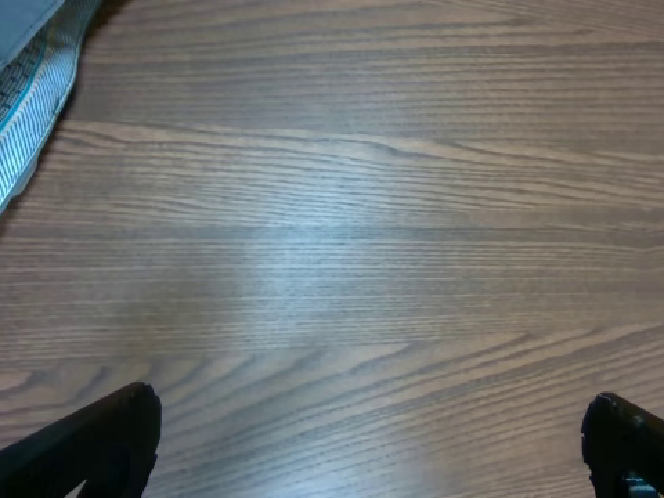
**Question:** How far does the camera sit from the spot at pixel [613, 177]? Measure in cm. Number only.
**Answer:** 40.0

**Question:** Can you tell how far the spot at pixel [91, 43] is from the camera? Measure in cm. Number only.
**Answer:** 31.9

**Question:** Measure the spot at pixel [500, 464] to the spot at pixel [91, 210], straight line. Measure in cm. Number only.
**Answer:** 35.9

**Question:** Of the spot at pixel [625, 177] and the spot at pixel [111, 61], which sits deeper in the scene?
**Answer:** spot at pixel [625, 177]

**Question:** Is the spot at pixel [500, 464] at less than 20cm from the camera?
**Answer:** no

**Question:** camera to the spot at pixel [318, 105] distance pls
Measure in cm. Number only.
**Answer:** 34.7

**Question:** Compute the depth of the spot at pixel [91, 210] in camera coordinates. Measure in cm. Number only.
**Answer:** 31.0

